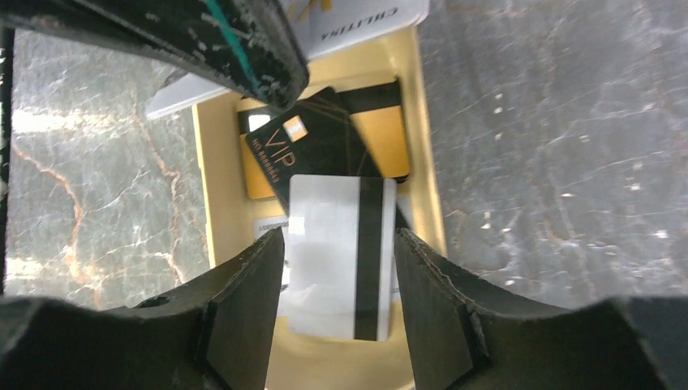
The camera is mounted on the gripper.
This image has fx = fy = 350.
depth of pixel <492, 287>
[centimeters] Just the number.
8.6
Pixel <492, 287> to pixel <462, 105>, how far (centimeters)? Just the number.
12.4
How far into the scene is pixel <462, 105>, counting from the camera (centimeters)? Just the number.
18.5
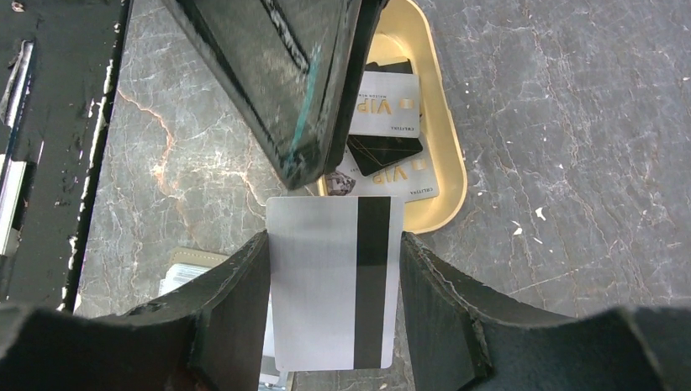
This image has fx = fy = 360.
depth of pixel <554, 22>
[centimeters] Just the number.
33.6
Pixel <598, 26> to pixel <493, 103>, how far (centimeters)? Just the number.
13.6
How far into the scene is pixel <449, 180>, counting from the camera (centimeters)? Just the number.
27.3
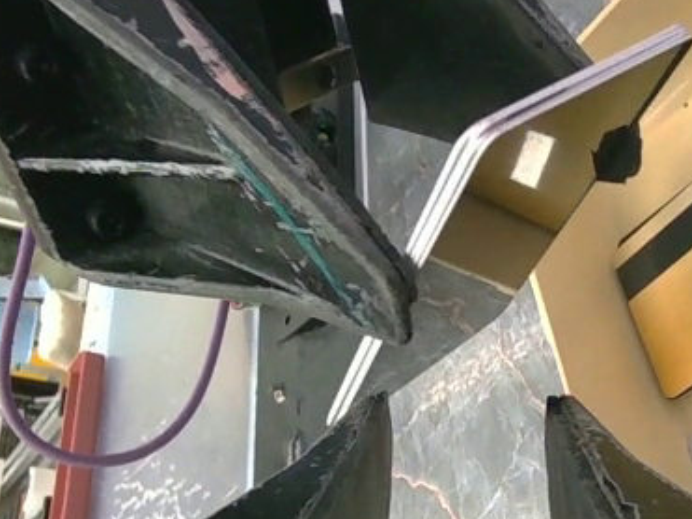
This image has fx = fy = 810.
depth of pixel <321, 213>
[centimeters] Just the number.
11.8
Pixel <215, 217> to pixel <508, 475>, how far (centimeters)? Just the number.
17.4
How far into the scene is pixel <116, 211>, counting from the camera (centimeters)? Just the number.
16.3
